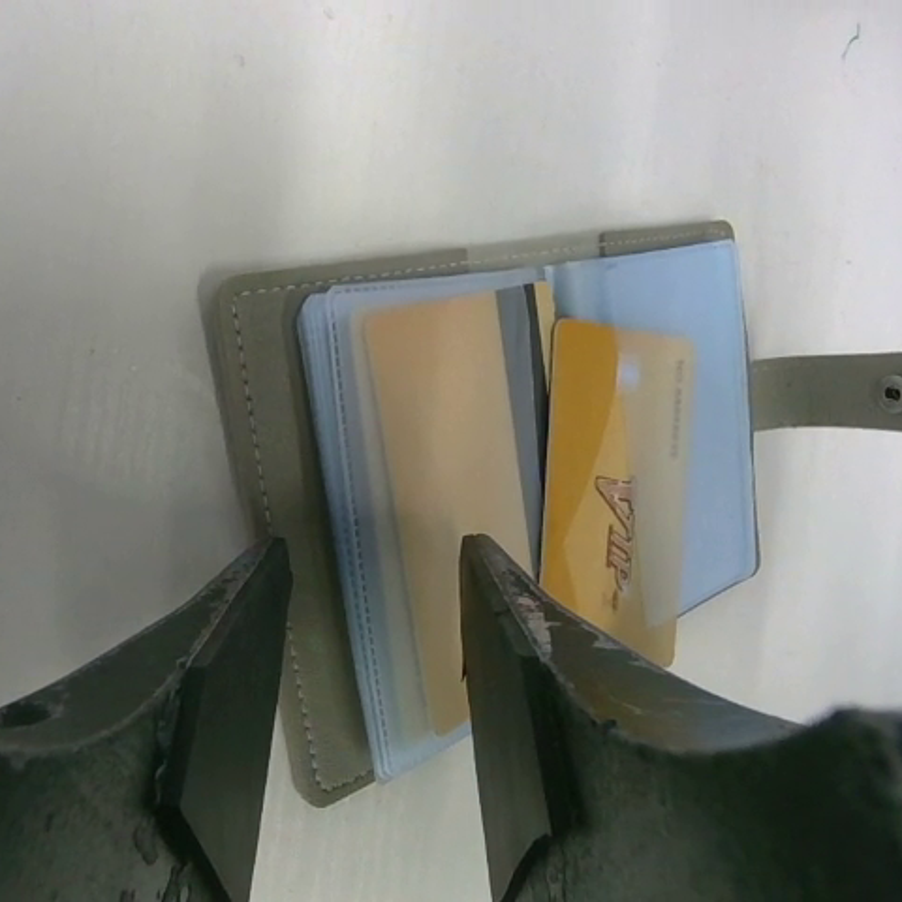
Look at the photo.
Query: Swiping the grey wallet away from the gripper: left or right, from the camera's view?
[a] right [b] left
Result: [a] right
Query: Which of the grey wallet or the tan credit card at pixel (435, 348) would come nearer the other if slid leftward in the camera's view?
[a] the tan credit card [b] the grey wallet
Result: [b] the grey wallet
